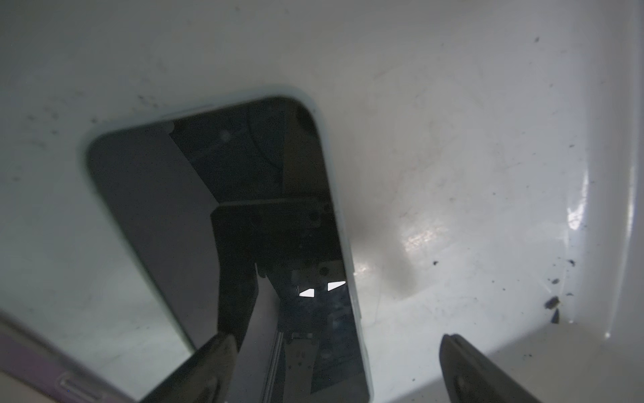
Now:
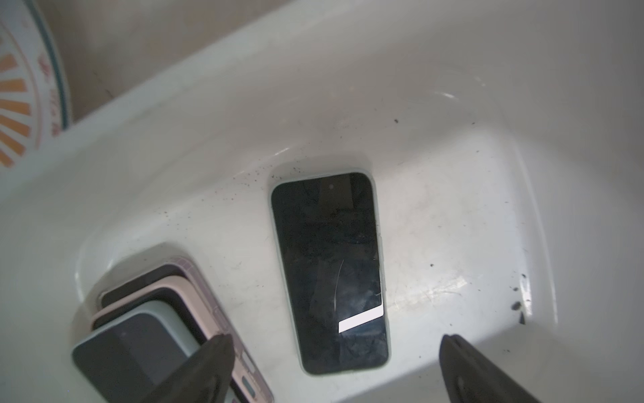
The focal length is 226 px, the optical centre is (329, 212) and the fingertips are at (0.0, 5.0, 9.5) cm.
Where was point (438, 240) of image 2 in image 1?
[448, 221]
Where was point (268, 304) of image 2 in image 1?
[168, 351]
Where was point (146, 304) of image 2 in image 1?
out of view
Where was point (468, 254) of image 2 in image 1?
[495, 240]
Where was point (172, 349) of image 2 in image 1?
out of view
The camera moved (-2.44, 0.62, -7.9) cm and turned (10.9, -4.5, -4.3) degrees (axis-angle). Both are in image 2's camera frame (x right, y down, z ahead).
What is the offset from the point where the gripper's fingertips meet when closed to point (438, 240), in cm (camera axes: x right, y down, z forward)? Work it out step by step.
Same point in image 1: (448, 221)
Lens distortion: small
With the camera's turn undone = (448, 221) rotated by (-10.9, 4.5, 4.3) degrees = (473, 277)
Disparity in y = 277 - 240 = 37 px
Pixels from centre = 277 - 212 = 65 px
Depth = (focal length * move down - pixels from centre * move ahead) / disparity = (226 * 0.62 - 65 * (-7.9)) / 37 = (140.12 - (-513.5)) / 37 = 653.62 / 37 = 17.7 cm
Right of the camera ~ 8.6 cm
Down from the camera ~ 2.0 cm
Offset = (right, down, depth) - fingertips = (8.6, 2.0, 17.7) - (0.0, 5.0, 9.5) = (8.6, -3.0, 8.2) cm
Between the fingers? no
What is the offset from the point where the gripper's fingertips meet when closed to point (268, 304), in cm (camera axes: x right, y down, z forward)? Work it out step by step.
Same point in image 1: (168, 351)
Lens distortion: small
With the camera's turn undone = (168, 351) rotated by (-10.9, 4.5, 4.3) degrees = (161, 394)
Disparity in x = 161 - 268 = -107 px
Pixels from centre = 161 - 329 = -168 px
Depth = (focal length * move right - pixels from centre * move ahead) / disparity = (226 * (-2.44) - (-168) * (-7.9)) / (-107) = (-551.44 - 1327.2) / (-107) = -1878.64 / (-107) = 17.6 cm
Right of the camera ~ -4.8 cm
Down from the camera ~ 6.7 cm
Offset = (right, down, depth) - fingertips = (-4.8, 6.7, 17.6) - (0.0, 5.0, 9.5) = (-4.8, 1.7, 8.1) cm
Between the fingers? no
